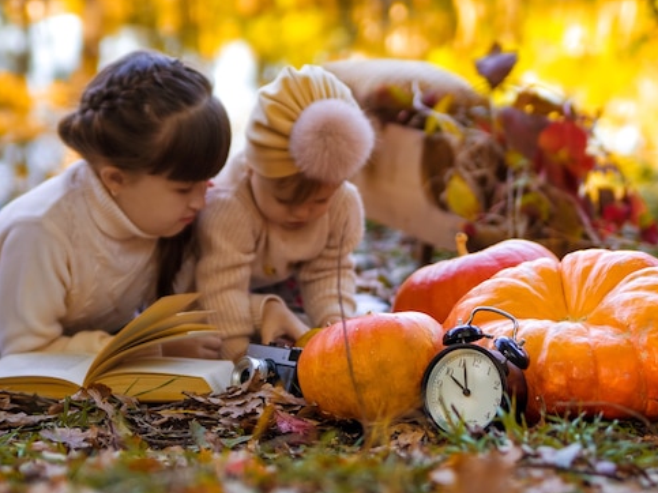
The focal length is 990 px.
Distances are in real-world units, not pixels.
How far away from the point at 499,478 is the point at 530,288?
1.17m

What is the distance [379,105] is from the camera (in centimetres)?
449

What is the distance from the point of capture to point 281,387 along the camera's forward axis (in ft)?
9.15

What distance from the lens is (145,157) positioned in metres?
3.13

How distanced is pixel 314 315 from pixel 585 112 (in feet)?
5.25

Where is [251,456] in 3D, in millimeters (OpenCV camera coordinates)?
(-161, 436, 2055)

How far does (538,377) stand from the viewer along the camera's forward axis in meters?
2.34

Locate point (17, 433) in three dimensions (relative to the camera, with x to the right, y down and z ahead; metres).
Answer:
(-0.78, 0.47, 2.50)

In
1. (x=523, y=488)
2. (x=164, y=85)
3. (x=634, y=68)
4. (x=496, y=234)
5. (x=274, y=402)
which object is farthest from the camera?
(x=634, y=68)

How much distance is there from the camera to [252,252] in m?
3.44

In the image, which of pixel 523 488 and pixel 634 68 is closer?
pixel 523 488

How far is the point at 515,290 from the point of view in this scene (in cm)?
261

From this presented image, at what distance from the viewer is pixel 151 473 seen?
1.75m

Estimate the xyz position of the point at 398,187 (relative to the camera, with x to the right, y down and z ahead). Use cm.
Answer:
(32, -28, 458)

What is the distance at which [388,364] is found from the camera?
2.39 metres

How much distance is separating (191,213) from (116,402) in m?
0.76

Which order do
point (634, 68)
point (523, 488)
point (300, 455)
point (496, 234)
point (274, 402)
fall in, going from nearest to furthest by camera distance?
point (523, 488) → point (300, 455) → point (274, 402) → point (496, 234) → point (634, 68)

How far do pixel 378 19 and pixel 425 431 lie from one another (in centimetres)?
871

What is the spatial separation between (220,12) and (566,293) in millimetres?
7986

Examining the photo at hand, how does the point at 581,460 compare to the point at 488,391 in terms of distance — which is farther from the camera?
the point at 488,391

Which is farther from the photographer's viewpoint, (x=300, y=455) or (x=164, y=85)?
(x=164, y=85)

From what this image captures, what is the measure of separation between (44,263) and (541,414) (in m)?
1.71

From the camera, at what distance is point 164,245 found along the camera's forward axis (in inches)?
137
